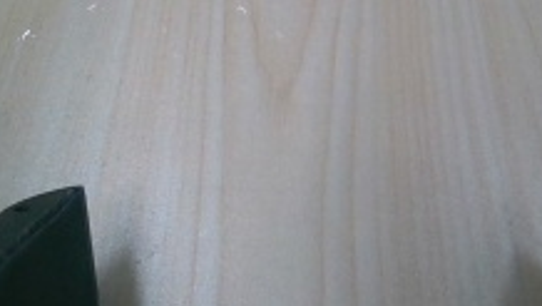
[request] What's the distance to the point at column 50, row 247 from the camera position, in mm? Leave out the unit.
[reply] 74
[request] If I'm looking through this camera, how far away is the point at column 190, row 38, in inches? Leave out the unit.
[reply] 5.2
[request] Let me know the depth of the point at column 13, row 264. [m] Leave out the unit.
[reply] 0.066
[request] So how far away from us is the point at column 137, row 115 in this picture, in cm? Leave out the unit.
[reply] 12.1
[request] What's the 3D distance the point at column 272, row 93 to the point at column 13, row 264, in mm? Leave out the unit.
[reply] 72
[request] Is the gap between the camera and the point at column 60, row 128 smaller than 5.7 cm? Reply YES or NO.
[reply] NO
